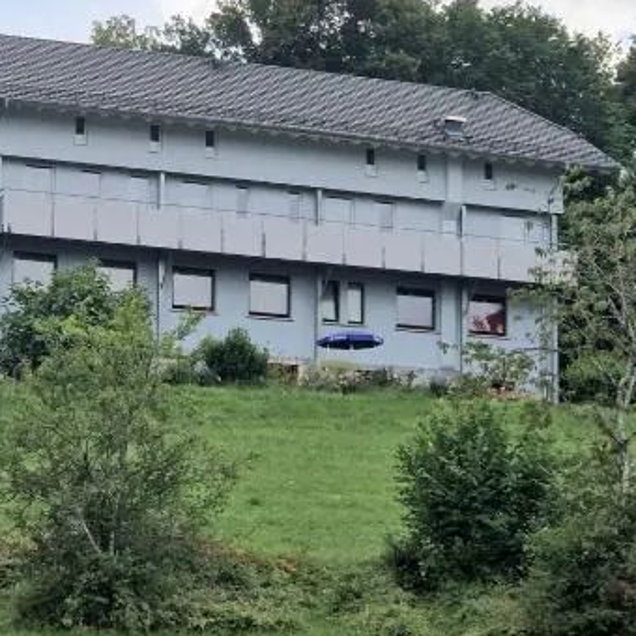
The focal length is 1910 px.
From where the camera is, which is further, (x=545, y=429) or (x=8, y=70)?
(x=8, y=70)

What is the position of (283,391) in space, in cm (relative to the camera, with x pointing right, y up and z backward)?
(-80, -171, -4439)

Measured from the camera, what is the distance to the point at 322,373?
4799cm

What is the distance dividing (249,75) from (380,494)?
3141 centimetres

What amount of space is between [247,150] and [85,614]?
35181 mm

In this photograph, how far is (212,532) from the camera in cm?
2572

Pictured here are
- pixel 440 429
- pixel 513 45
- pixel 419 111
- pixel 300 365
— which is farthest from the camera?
pixel 513 45

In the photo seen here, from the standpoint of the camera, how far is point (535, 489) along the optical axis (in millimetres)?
24724

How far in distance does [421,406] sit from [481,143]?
17396mm

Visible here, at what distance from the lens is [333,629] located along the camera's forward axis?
71.8 ft

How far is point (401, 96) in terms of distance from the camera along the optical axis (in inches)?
2438

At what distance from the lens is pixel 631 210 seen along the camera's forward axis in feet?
80.6

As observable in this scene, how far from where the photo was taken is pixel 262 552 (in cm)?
2524

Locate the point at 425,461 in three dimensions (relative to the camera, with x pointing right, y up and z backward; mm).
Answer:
(1385, -1844, -24894)

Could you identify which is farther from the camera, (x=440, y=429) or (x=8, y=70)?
(x=8, y=70)

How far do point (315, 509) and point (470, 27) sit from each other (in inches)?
1873

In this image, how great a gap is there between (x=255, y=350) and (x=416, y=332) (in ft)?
34.4

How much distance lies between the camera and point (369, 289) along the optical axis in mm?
56374

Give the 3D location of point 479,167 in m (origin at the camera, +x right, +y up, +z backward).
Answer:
(4.99, 4.65, -59.15)

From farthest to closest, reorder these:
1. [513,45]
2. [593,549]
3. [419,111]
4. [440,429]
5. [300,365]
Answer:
[513,45]
[419,111]
[300,365]
[440,429]
[593,549]

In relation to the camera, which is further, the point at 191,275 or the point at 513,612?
the point at 191,275

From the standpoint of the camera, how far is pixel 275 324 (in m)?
54.8

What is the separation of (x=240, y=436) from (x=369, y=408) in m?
6.07
